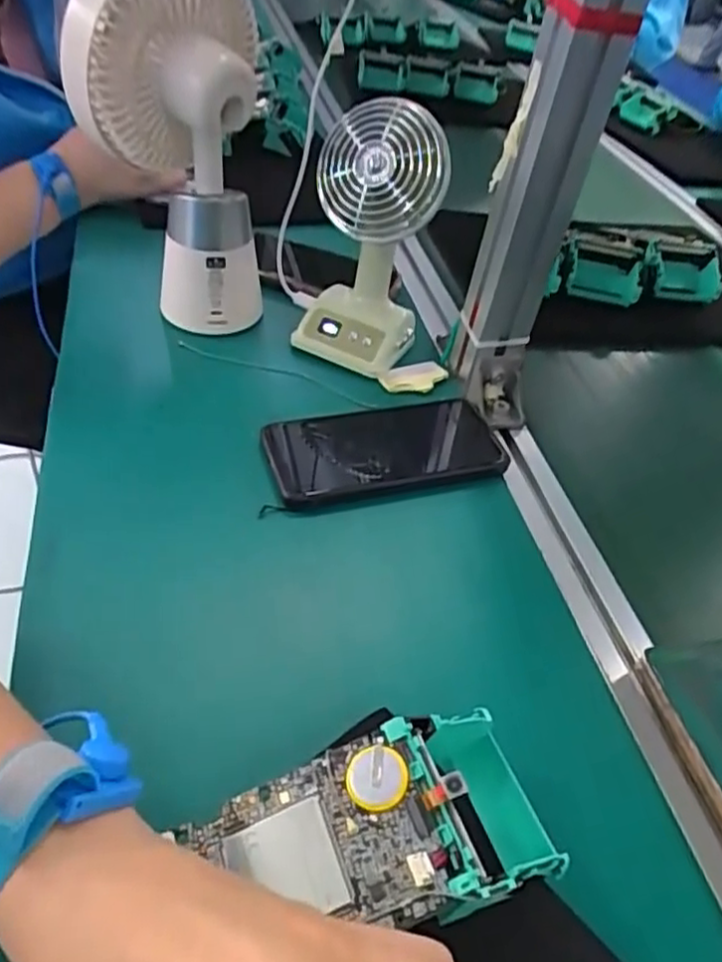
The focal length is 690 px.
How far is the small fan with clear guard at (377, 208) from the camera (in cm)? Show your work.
Edges: (400, 97), (340, 365)
Real size ≈ 20.2 cm
Apparent size = √((400 - 340)² + (365 - 97)²) = 275 px
Distance = focal length × real size / apparent size = 690 × 20.2 / 275 = 50.7 cm
